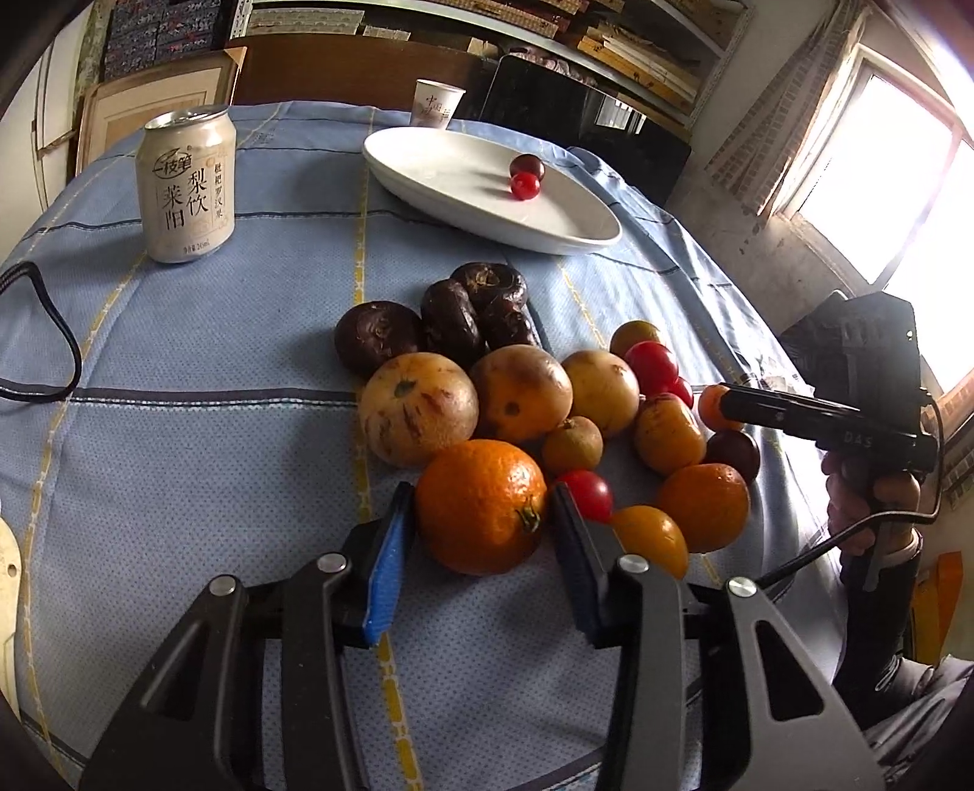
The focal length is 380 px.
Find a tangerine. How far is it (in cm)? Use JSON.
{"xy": [481, 490], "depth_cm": 10.2}
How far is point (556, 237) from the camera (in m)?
0.241
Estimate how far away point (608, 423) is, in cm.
16.9
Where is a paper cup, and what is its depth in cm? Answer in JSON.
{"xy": [434, 103], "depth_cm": 39.5}
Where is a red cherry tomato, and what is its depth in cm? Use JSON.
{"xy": [593, 495], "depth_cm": 13.7}
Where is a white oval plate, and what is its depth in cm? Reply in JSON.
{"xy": [455, 177], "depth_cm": 33.3}
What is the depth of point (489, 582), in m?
0.122
